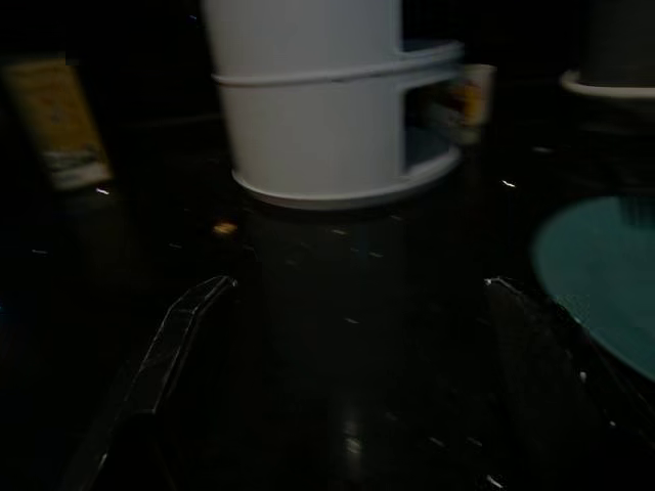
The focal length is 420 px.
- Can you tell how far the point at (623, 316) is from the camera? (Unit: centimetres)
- Its depth is about 21 cm.
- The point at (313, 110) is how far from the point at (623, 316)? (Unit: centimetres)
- They're about 25 cm apart.
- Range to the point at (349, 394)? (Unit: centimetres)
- Somewhere near 19 cm.
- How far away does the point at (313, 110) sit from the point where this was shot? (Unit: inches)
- 13 in from the camera.
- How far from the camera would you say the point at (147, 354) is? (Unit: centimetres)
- That's 7 cm.
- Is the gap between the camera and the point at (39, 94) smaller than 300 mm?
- No.
